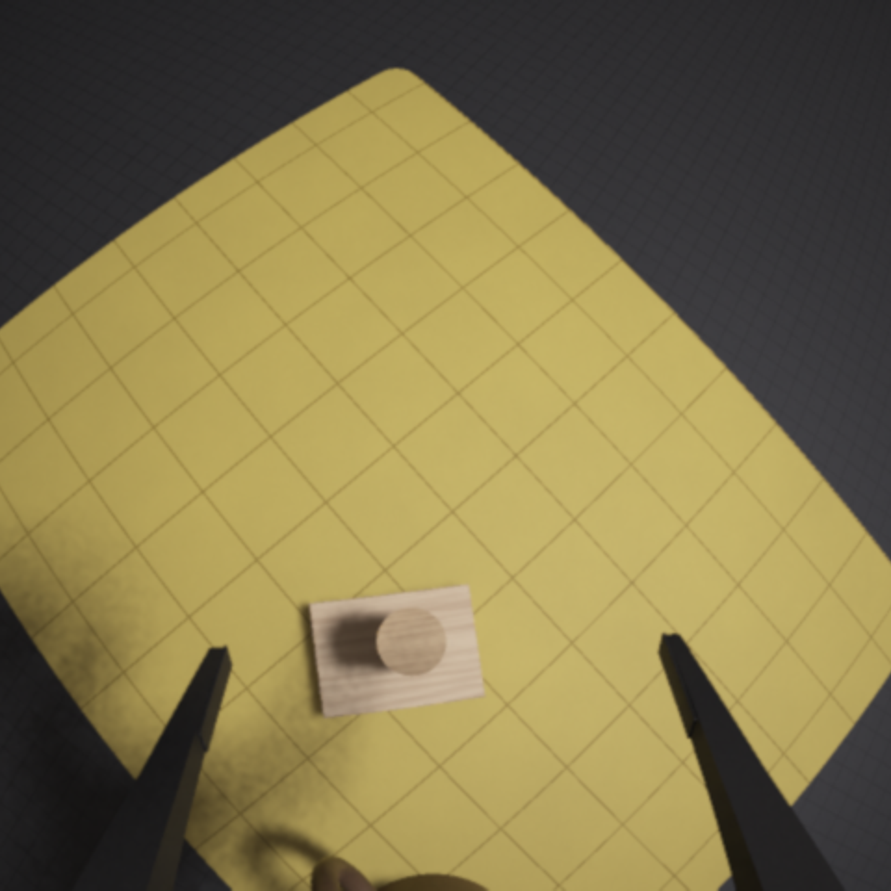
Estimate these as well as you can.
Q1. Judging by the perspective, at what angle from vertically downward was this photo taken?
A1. 17°

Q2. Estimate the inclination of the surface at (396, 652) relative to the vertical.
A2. 90°

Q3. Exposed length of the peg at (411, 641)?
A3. 0.05 m

